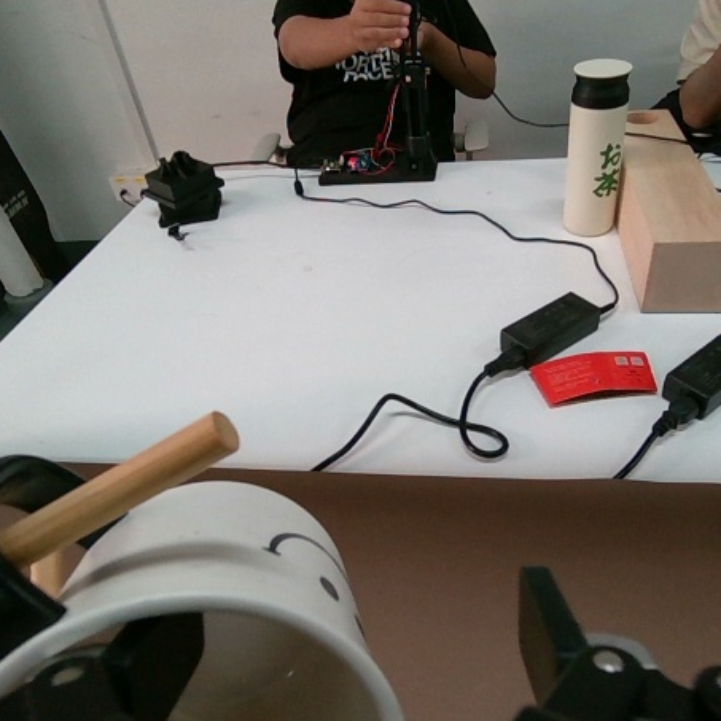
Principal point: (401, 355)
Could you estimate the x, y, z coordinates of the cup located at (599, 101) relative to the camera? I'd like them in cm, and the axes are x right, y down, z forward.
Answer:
(23.2, -29.9, 72.0)
